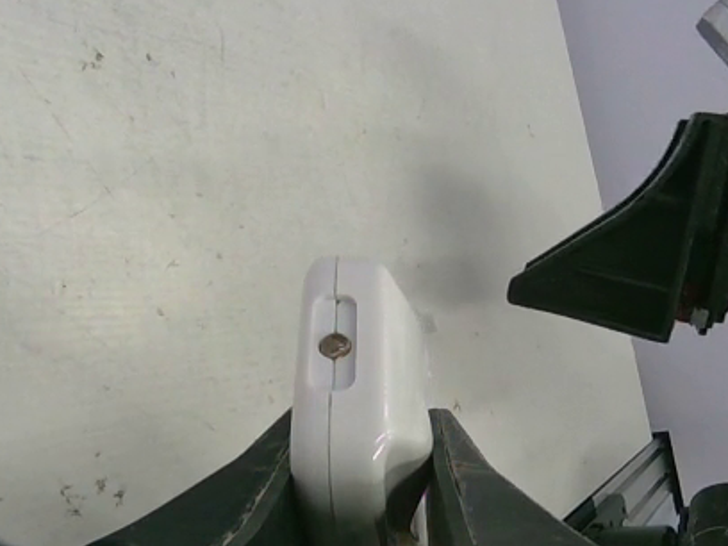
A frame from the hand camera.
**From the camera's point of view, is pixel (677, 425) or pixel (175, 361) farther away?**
Pixel (677, 425).

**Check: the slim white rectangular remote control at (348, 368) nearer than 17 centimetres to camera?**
Yes.

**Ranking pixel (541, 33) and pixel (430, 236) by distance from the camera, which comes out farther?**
Pixel (541, 33).

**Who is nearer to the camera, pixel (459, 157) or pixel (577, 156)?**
Pixel (459, 157).

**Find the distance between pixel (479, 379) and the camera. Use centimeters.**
About 44.2 centimetres.

